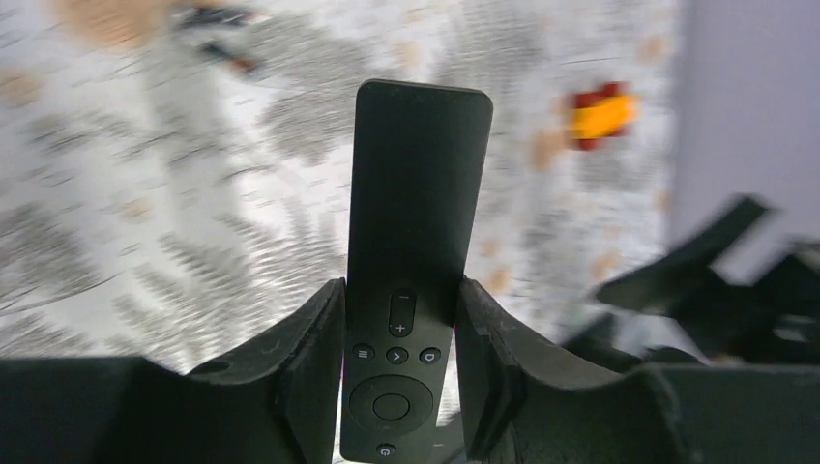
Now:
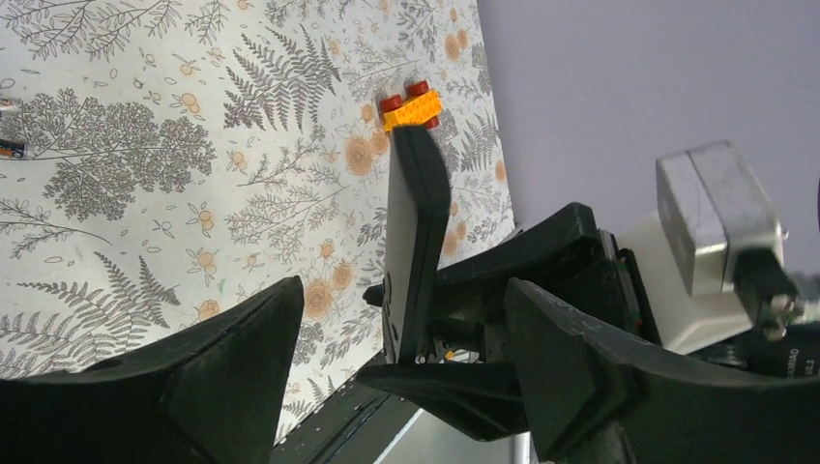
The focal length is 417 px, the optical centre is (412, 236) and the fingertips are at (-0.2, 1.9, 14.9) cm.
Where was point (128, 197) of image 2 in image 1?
[327, 145]
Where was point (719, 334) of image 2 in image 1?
out of view
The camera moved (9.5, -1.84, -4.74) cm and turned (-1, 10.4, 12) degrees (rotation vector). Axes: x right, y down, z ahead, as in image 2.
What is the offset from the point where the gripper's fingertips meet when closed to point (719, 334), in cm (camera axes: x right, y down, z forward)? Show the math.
Same point in image 1: out of view, so can't triangulate
Estimated depth ~ 14.9 cm
Right of the camera ~ 11.2 cm
Down from the camera ~ 3.6 cm
Offset = (right, down, depth) - fingertips = (11.2, 3.6, 14.9) - (-0.2, 1.9, 14.9) = (11.4, 1.7, 0.0) cm
Would the fingertips close on that exact spot? no
